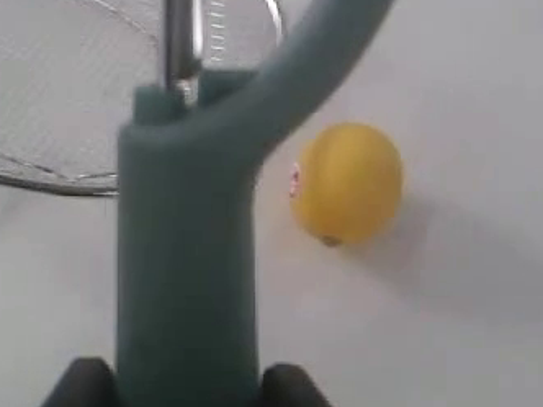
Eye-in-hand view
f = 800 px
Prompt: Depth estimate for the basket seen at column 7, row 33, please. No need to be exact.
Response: About 48 centimetres from the camera.

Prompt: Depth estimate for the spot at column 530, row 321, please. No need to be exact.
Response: About 44 centimetres from the camera.

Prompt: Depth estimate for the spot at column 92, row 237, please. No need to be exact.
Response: About 43 centimetres from the camera.

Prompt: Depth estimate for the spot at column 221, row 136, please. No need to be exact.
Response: About 9 centimetres from the camera.

